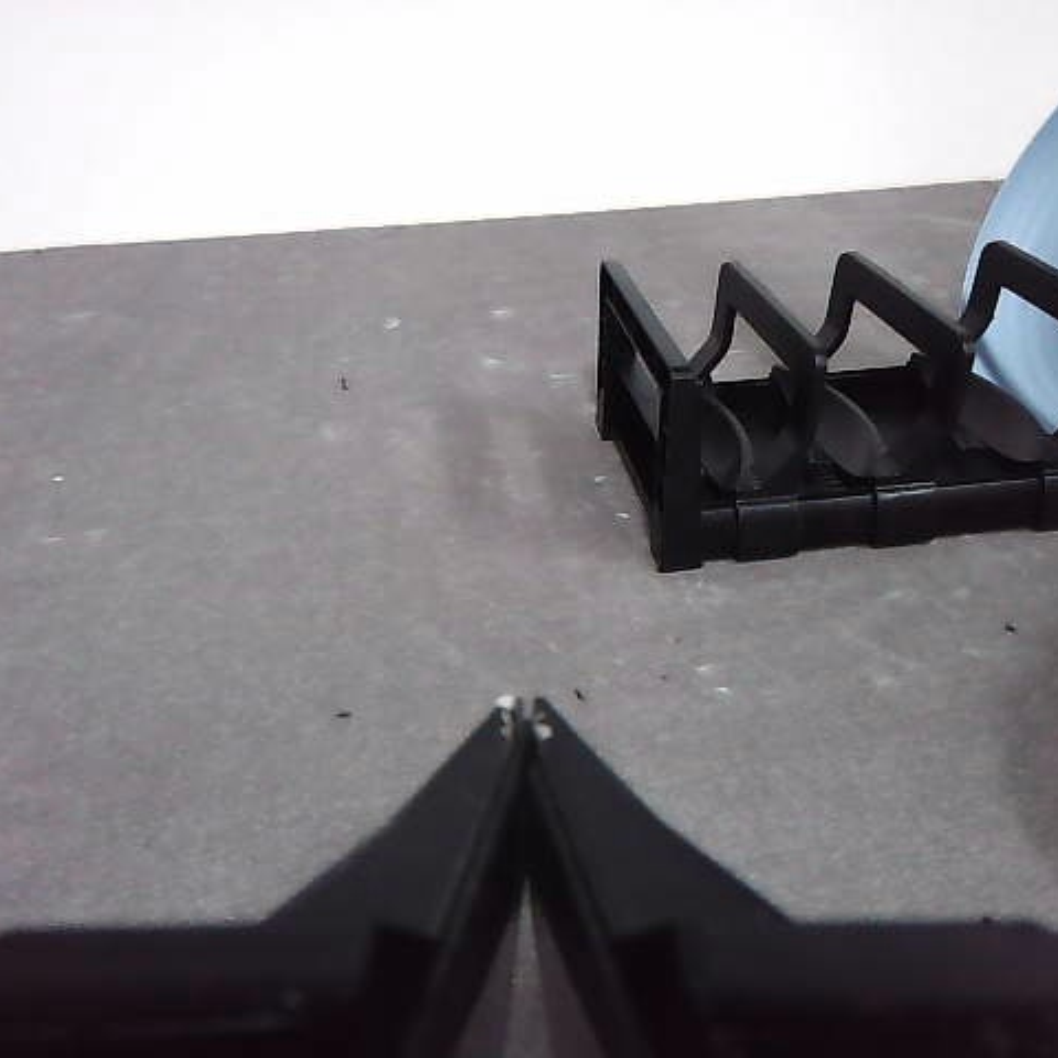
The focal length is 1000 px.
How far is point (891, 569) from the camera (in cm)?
36.2
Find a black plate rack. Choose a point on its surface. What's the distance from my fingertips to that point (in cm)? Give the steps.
Where the fingertips would meet: at (523, 732), depth ≈ 13.3 cm
Black plate rack: at (803, 457), depth ≈ 36.8 cm
Forward = object depth - fingertip depth = 36.8 - 13.3 = 23.5 cm
Right of the fingertips ≈ 10.3 cm
Down from the fingertips ≈ -5.4 cm
Total distance = sqrt(forward^2 + right^2 + down^2) = sqrt(23.5^2 + 10.3^2 + (-5.4)^2) = 26.2 cm
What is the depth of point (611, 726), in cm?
29.8
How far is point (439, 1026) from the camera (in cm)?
7.6
